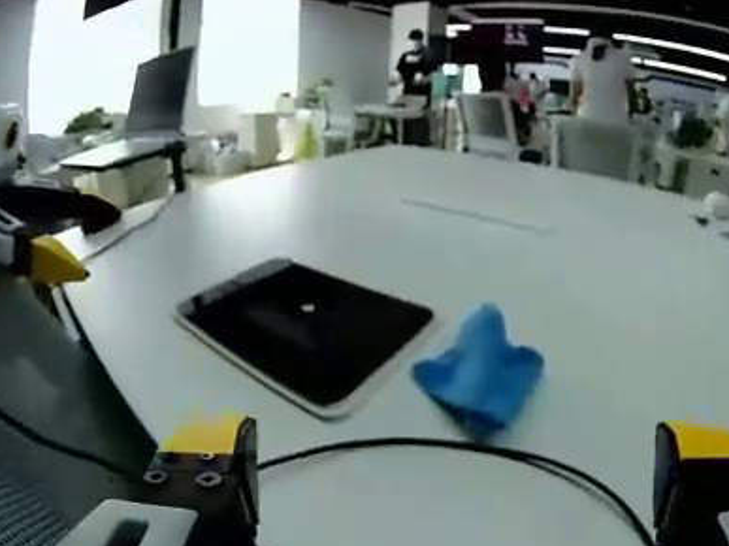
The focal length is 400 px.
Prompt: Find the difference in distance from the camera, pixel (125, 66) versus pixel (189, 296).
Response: By about 3076 mm.

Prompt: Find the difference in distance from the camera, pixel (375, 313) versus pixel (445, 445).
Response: By about 141 mm.

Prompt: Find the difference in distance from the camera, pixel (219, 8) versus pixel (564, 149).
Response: By about 2458 mm.

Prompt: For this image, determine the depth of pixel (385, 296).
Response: Looks like 402 mm.

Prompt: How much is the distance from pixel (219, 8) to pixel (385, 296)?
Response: Looks like 5472 mm.

